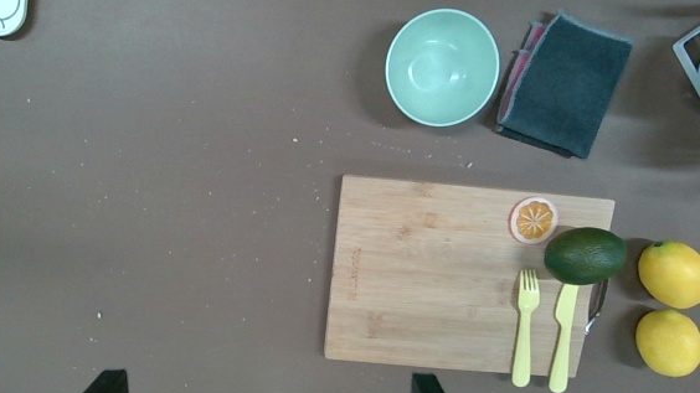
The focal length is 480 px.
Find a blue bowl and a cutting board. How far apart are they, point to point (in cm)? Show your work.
Blue bowl: pixel (442, 62), depth ≈ 53.7 cm
Cutting board: pixel (428, 258), depth ≈ 58.5 cm
Gap in the image plane ≈ 22.5 cm
Depth gap = 58.5 - 53.7 = 4.8 cm
Total distance = sqrt(gap in the image plane^2 + depth gap^2) = sqrt(22.5^2 + 4.8^2) = 23.0 cm
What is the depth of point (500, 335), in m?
0.605
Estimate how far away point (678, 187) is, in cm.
57.6
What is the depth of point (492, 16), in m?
0.541
